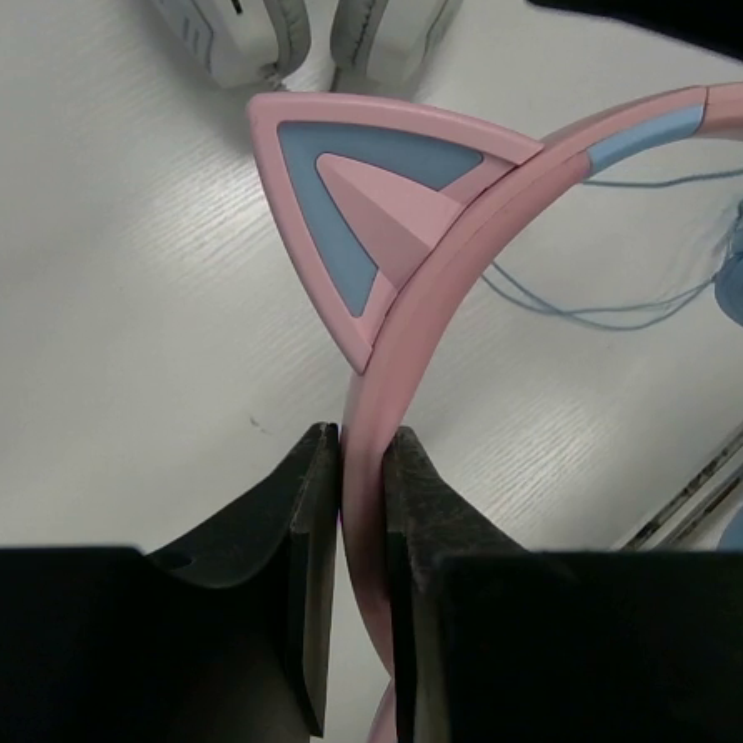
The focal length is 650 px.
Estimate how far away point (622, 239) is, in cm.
40.1
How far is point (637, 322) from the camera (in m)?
0.400
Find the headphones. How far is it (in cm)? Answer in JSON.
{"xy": [237, 14], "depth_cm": 28.0}
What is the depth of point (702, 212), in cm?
41.4
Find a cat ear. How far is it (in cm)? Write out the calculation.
Pixel: (367, 177)
Edge pixels: (254, 100), (434, 245)
Apparent size = √((434 − 254)² + (245 − 100)²) = 231 px
Real size ≈ 4.0 cm
Distance from the camera = focal length × real size ÷ apparent size = 650 × 4.0 ÷ 231 = 11.3 cm
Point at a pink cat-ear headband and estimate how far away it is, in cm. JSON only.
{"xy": [395, 199], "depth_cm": 11.6}
